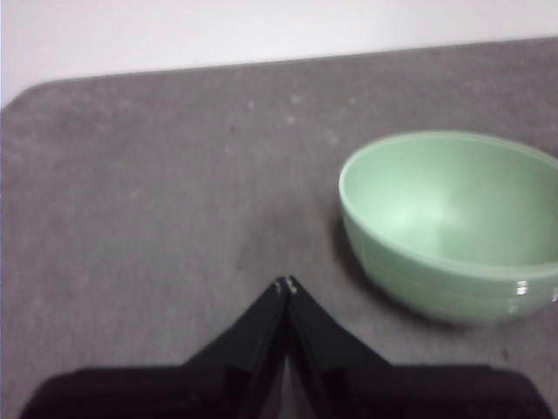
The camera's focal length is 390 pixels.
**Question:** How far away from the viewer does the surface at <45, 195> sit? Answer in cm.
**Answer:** Estimated at 39.8 cm.

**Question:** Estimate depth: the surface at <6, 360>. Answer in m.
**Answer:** Maybe 0.245 m.

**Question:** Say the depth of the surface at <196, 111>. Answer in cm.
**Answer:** I'd say 56.5 cm.

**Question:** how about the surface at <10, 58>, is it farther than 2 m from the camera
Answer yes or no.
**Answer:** No.

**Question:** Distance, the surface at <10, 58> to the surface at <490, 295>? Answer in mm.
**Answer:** Just about 796 mm.

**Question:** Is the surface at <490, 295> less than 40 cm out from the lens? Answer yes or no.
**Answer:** Yes.

